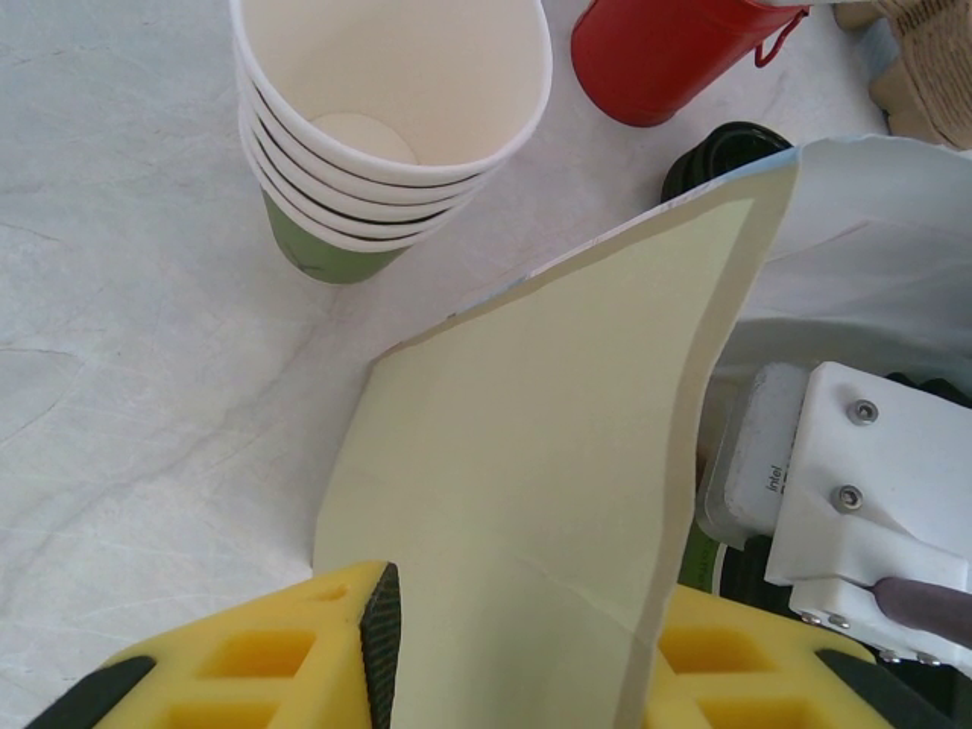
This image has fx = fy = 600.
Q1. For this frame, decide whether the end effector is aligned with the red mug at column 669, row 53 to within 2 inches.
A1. No

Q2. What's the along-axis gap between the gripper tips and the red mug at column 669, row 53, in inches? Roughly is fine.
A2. Looks like 12 inches.

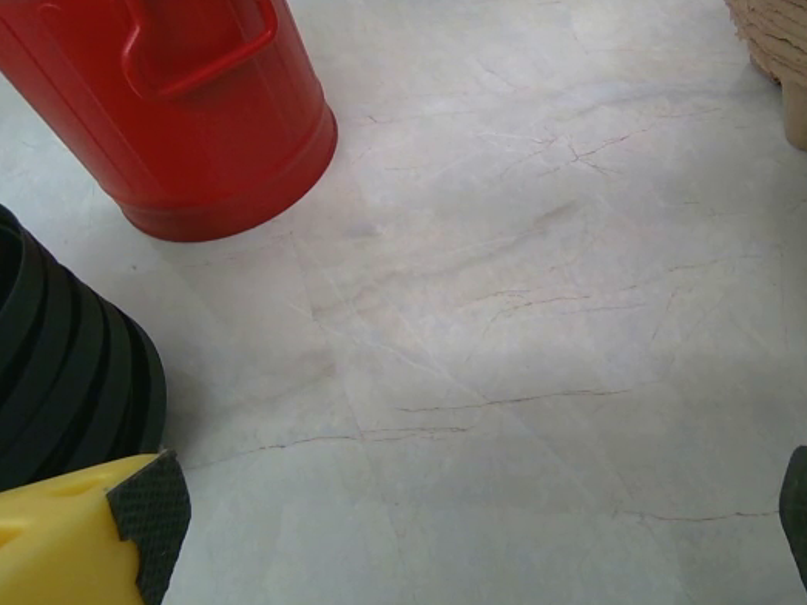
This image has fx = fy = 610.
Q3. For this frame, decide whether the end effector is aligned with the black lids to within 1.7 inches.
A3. No

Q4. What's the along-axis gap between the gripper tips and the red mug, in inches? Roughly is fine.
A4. Looks like 4 inches.

